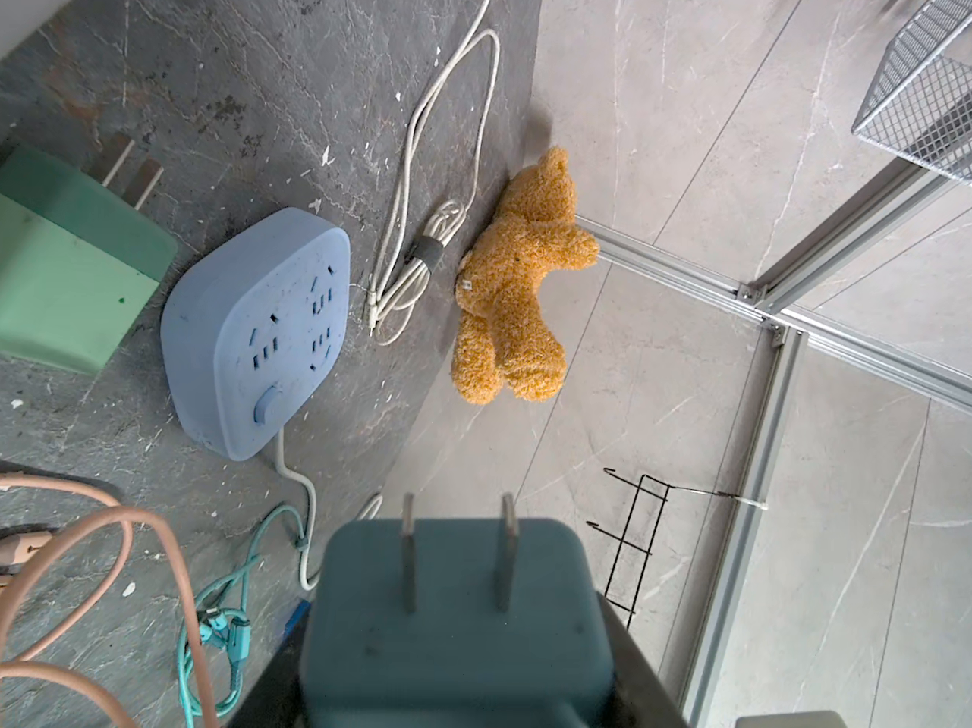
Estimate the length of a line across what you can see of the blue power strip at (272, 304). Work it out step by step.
Real size ≈ 10.6 cm
Edges: (180, 419), (336, 226)
Size in the image = √((336 - 180)² + (419 - 226)²) = 248 px
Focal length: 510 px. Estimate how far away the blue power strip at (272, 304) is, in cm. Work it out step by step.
Depth = focal length · real size / size in the image = 510 · 10.6 / 248 = 21.8 cm
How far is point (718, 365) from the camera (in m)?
0.786
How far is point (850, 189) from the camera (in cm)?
56.8
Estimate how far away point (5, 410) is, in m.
0.156
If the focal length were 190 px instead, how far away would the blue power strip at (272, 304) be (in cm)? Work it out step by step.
Depth = focal length · real size / size in the image = 190 · 10.6 / 248 = 8.1 cm
